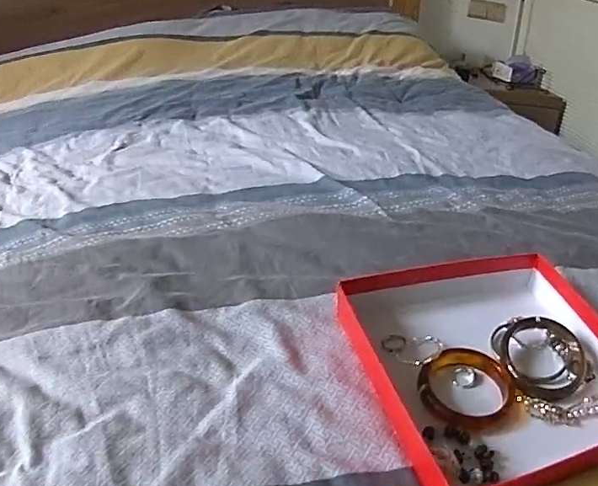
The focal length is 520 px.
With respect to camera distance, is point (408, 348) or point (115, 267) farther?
point (115, 267)

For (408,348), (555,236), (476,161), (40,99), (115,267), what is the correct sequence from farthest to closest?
(40,99)
(476,161)
(555,236)
(115,267)
(408,348)

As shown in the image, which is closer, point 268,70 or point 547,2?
point 268,70

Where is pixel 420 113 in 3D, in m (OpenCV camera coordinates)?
(0.238, -0.273, 1.019)

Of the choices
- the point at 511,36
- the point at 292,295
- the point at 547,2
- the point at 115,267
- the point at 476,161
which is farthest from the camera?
the point at 511,36

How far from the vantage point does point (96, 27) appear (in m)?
1.579

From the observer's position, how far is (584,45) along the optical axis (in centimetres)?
159.7

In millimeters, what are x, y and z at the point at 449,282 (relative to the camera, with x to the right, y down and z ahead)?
(133, 32, 446)

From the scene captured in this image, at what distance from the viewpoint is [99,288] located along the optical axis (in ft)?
1.539

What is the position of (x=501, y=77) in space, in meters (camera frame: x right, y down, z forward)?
(0.746, -0.679, 1.830)

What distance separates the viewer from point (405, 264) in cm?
50.2

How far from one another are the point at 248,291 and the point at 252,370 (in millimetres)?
97

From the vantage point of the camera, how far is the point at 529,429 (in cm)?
33.0

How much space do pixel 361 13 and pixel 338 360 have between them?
1.473 metres

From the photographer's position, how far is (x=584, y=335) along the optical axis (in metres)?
0.399

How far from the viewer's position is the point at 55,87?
122.1cm

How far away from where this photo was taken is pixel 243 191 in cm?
65.9

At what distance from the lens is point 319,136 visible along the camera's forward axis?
84.2 centimetres

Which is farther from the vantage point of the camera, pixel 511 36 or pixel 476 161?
pixel 511 36

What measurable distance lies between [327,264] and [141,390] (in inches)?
8.67

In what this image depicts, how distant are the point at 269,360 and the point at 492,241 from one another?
30.1 cm

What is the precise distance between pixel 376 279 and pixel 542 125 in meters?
1.653

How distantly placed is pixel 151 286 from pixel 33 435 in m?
0.179
